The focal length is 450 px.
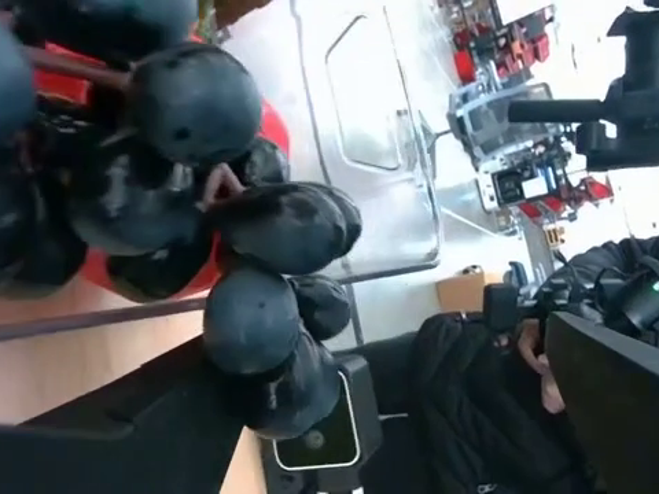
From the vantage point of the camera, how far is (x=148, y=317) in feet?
0.58

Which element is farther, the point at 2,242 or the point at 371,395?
the point at 371,395

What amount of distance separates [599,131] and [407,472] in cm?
54.2

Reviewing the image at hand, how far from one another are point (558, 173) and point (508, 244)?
103.9 cm

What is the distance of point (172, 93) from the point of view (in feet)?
0.22

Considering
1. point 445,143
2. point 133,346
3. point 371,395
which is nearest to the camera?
point 133,346

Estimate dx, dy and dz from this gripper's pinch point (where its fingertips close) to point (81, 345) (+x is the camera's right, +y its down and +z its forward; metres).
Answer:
(-0.103, 0.013, 0.048)

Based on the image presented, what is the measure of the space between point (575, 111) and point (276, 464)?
491 millimetres

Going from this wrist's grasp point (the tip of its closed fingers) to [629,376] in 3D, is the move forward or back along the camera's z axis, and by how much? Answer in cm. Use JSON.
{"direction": "back", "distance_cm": 3.4}

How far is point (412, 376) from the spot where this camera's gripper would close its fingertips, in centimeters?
63.2

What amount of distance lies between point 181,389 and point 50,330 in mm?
101

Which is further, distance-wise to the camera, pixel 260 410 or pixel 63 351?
pixel 63 351

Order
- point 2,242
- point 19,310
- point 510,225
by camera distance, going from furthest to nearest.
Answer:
point 510,225
point 19,310
point 2,242

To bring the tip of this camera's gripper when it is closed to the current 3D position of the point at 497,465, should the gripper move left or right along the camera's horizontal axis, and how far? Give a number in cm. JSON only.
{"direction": "right", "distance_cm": 21.6}

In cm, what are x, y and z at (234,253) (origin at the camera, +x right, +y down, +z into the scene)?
(-1.7, 0.1, 8.3)

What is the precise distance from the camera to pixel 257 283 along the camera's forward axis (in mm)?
79

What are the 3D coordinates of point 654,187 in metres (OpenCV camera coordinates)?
(3.128, -0.578, 4.005)

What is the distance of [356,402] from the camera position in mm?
193

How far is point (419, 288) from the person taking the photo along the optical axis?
2831mm

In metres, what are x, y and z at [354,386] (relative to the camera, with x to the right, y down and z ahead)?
(0.011, 0.061, 0.195)

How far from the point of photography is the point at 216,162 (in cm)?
7.5

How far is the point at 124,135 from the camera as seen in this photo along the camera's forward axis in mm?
73

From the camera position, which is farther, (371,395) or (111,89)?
(371,395)

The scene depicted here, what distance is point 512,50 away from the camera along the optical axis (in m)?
4.57

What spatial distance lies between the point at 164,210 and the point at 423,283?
2.92 meters

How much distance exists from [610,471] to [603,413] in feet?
0.04

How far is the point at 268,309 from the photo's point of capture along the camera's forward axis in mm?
78
